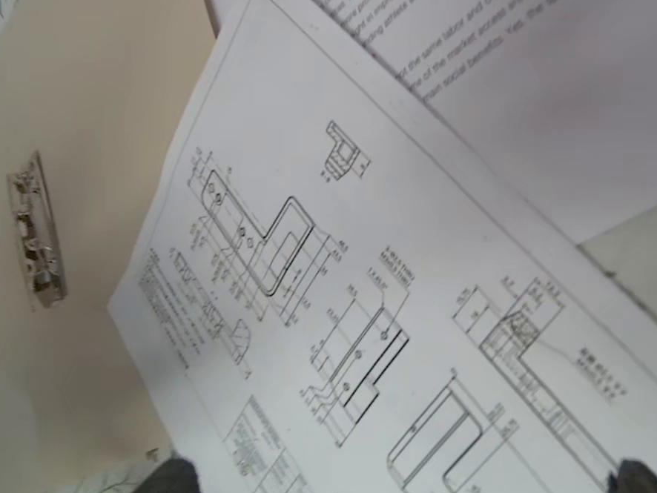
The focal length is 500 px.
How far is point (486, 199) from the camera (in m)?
0.160
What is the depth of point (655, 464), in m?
0.134
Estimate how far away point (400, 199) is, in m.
0.180
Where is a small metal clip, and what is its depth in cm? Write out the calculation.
Position in the image: (35, 234)
Endpoints: (23, 168), (50, 306)
Span in pixels = √((50 − 23)² + (306 − 168)²) = 141 px
Physical span ≈ 9.7 cm
Distance from the camera = focal length × physical span / span in pixels = 500 × 9.7 / 141 = 34.4 cm
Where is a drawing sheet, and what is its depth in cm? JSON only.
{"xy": [406, 376], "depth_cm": 17.9}
